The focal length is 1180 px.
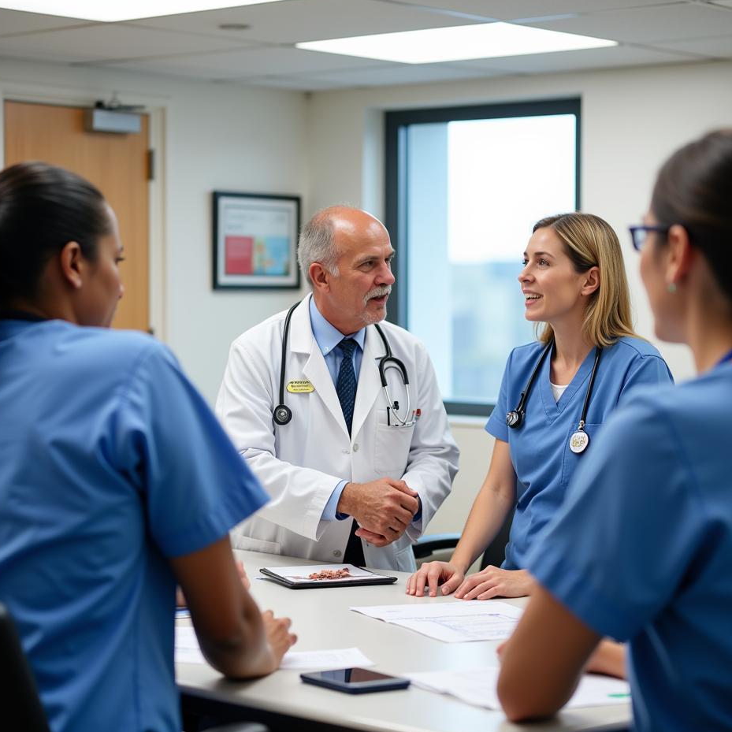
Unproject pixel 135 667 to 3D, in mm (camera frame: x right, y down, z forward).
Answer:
(-281, 369, 1450)

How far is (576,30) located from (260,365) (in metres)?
2.03

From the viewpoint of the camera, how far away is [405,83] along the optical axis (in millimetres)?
5634

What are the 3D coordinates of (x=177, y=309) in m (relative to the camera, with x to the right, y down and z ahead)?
(-0.88, -0.27, 5.53)

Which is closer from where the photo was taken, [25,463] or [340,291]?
[25,463]

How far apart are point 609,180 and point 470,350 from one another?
1.13m

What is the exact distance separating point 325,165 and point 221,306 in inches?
37.2

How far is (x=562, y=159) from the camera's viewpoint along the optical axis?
548 centimetres

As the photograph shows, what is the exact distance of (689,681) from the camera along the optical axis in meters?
1.27

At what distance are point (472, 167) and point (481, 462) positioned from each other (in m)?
1.46

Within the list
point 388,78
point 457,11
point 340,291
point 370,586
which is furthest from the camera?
point 388,78

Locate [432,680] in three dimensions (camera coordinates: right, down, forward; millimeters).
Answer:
(99, 469, 1766)

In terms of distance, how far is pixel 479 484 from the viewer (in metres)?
5.41

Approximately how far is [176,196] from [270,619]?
3.88 metres

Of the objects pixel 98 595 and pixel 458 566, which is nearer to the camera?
pixel 98 595

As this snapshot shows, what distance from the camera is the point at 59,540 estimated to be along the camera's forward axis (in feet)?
4.58

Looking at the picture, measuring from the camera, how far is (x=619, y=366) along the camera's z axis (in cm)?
262

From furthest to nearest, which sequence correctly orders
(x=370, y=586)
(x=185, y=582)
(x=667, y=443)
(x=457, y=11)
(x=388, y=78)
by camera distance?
(x=388, y=78) > (x=457, y=11) > (x=370, y=586) > (x=185, y=582) > (x=667, y=443)

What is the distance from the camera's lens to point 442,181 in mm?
5873

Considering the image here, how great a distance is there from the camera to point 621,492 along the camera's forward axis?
125 centimetres

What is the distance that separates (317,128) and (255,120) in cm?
36

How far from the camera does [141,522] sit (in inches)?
57.6

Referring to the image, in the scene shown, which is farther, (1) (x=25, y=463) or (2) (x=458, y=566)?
(2) (x=458, y=566)
